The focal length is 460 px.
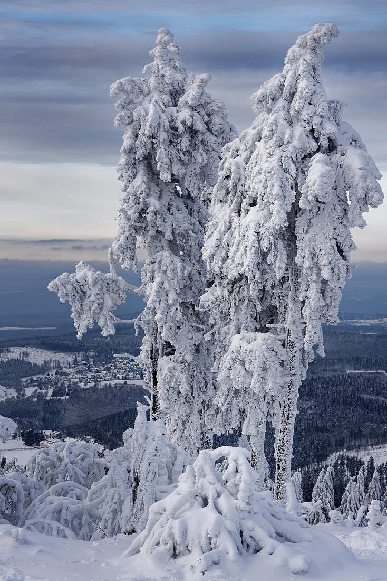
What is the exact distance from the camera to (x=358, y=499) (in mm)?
41406

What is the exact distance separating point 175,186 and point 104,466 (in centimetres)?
870

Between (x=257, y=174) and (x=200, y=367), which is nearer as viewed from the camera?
(x=257, y=174)

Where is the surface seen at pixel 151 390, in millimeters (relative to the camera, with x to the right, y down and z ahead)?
(-1344, 3146, 14594)

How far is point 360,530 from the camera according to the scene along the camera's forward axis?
24.3 feet

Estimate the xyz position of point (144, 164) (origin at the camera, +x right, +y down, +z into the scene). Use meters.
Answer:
(-1.44, -3.70, 13.58)

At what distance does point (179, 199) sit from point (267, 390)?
6.40 meters

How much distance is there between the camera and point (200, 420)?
49.7ft

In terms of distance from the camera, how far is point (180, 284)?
45.4 ft

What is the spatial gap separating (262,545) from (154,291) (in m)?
8.83

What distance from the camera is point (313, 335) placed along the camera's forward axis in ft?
35.5

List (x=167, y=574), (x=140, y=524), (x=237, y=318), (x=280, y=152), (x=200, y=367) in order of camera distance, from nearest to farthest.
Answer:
(x=167, y=574) < (x=140, y=524) < (x=280, y=152) < (x=237, y=318) < (x=200, y=367)

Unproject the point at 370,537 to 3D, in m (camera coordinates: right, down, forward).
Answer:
(2.48, 3.46, 6.46)

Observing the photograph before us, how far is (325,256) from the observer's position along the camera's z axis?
1024 centimetres

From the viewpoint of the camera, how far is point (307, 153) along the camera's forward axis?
422 inches

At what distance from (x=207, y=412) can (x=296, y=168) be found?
8098 mm

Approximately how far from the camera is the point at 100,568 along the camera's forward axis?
197 inches

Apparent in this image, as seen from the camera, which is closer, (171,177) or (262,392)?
(262,392)

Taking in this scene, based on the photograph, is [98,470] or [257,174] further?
[98,470]

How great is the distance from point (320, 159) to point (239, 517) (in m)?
7.81

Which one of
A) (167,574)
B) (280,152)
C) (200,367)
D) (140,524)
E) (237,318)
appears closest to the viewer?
(167,574)

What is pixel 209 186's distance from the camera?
47.8 ft

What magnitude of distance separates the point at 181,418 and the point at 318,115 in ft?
32.2
